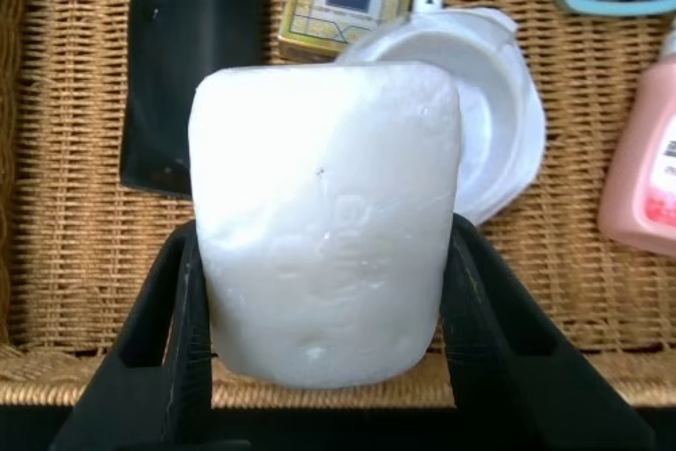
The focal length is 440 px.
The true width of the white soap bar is 5.9 centimeters.
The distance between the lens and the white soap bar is 9.1 centimeters.
